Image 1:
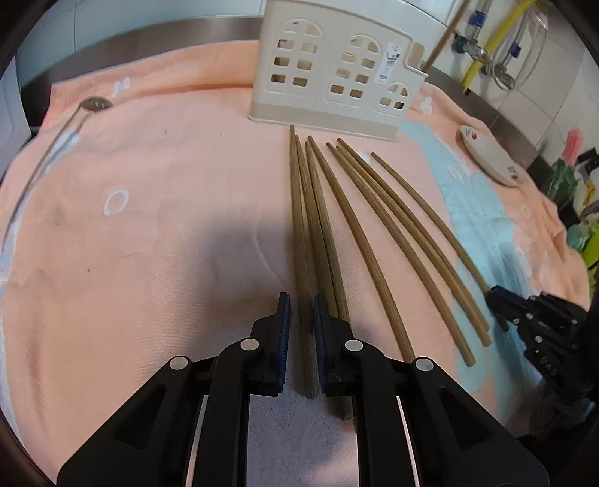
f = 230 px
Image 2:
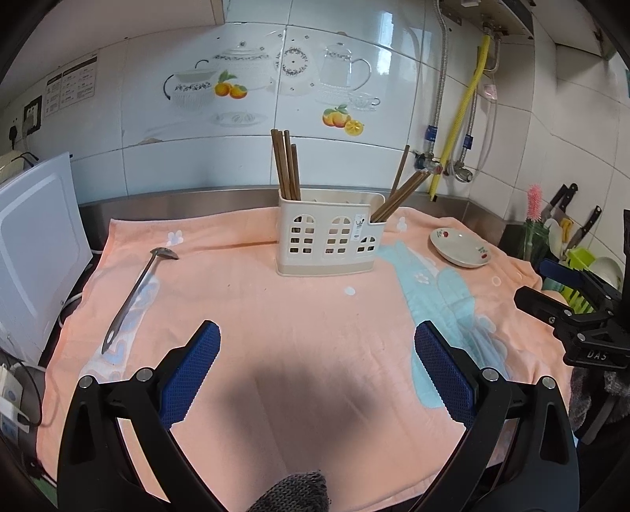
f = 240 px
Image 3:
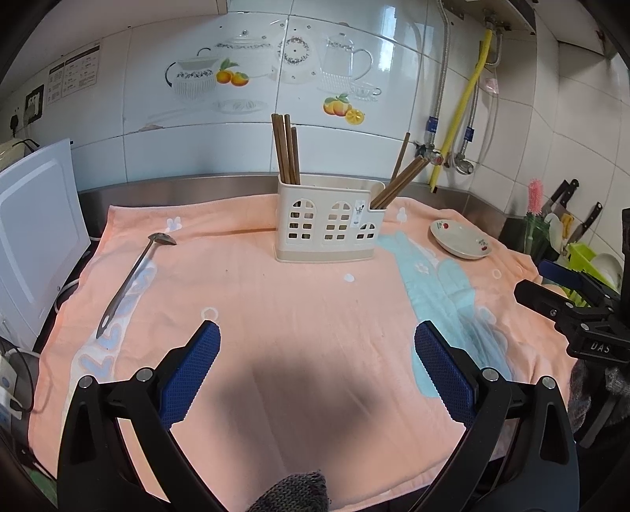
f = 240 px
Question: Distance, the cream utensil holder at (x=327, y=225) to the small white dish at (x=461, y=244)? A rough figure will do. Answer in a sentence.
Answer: The small white dish at (x=461, y=244) lies at a distance from the cream utensil holder at (x=327, y=225) of about 41 centimeters.

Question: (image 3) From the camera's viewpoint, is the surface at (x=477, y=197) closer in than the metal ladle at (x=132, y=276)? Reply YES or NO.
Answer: NO.

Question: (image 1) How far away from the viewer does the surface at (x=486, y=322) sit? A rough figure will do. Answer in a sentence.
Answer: The picture puts the surface at (x=486, y=322) at a depth of 14 centimeters.

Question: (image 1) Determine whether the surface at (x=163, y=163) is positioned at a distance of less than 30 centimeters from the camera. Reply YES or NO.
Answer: YES.

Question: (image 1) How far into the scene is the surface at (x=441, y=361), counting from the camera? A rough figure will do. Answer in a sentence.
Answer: The camera is separated from the surface at (x=441, y=361) by 12 centimeters.

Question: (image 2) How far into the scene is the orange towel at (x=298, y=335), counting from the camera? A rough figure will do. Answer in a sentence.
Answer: The orange towel at (x=298, y=335) appears at a camera distance of 33 centimeters.

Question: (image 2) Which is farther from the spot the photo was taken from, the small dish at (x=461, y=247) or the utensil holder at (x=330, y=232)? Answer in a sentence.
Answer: Ranking the small dish at (x=461, y=247) and the utensil holder at (x=330, y=232) by depth, the farther comes out as the small dish.

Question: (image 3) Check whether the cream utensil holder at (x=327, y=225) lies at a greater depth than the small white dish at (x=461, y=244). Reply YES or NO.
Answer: NO.

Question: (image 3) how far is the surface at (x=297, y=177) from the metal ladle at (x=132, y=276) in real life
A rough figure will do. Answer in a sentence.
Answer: The Euclidean distance from the metal ladle at (x=132, y=276) to the surface at (x=297, y=177) measures 31 centimeters.

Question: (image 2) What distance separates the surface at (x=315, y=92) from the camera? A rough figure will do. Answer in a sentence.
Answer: Measured from the camera, the surface at (x=315, y=92) is 42 centimeters away.

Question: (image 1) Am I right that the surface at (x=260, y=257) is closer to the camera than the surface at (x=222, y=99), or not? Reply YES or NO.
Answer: YES.

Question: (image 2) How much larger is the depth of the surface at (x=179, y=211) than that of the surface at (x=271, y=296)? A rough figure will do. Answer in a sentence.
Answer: The range offset of the surface at (x=179, y=211) beyond the surface at (x=271, y=296) is 6 centimeters.

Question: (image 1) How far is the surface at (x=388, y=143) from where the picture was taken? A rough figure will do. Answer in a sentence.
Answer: The z-distance from the camera to the surface at (x=388, y=143) is 26 centimeters.

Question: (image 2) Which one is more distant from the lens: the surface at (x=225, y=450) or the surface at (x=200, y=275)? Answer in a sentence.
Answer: Comparing how far the surface at (x=225, y=450) and the surface at (x=200, y=275) are from the camera, the farther is the surface at (x=200, y=275).

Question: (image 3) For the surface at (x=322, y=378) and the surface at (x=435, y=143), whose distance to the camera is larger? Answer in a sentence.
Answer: In terms of distance to the camera, between the surface at (x=322, y=378) and the surface at (x=435, y=143) the larger belongs to the surface at (x=435, y=143).

